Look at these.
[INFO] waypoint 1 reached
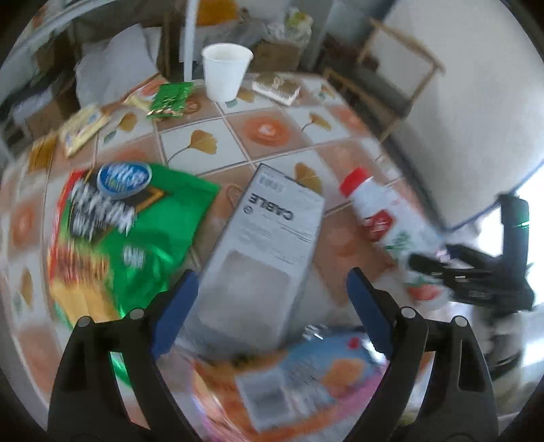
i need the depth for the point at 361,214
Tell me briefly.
Maybe 22.1 cm.
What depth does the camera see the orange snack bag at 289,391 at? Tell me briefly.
Estimated at 10.5 cm.
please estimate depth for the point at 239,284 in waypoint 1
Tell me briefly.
Depth: 15.6 cm.
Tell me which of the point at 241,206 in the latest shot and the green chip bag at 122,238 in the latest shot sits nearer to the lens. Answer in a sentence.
The closer one is the green chip bag at 122,238 in the latest shot.
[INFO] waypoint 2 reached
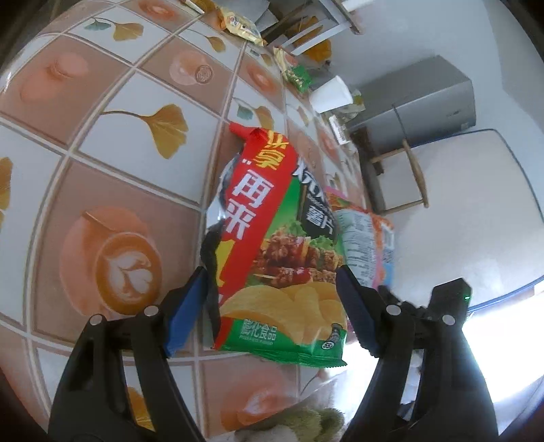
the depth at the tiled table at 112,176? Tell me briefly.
About 9.1 cm.
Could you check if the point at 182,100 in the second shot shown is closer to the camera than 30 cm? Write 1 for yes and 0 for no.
1
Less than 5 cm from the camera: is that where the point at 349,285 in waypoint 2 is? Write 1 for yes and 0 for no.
0
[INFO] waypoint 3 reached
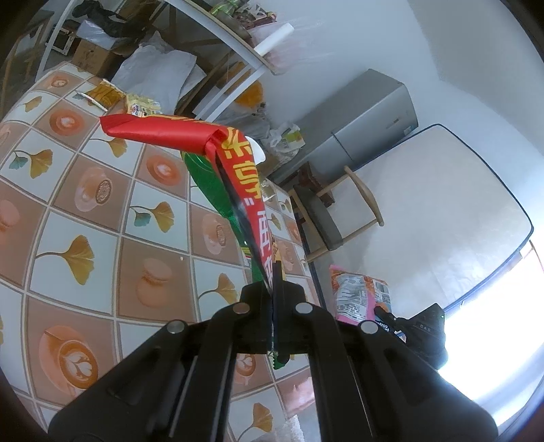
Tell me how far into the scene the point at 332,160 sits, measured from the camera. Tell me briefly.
Estimated at 189.9 cm.
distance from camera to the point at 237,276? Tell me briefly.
31.0 cm.
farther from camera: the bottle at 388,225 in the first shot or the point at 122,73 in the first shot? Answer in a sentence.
It would be the point at 122,73 in the first shot.
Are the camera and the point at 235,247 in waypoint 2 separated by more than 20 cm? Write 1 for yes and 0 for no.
0
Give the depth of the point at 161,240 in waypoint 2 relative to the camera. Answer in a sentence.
The camera is 10.7 cm from the point at 161,240 in waypoint 2.
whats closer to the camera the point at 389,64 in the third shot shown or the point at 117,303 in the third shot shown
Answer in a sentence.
The point at 117,303 in the third shot shown is nearer.
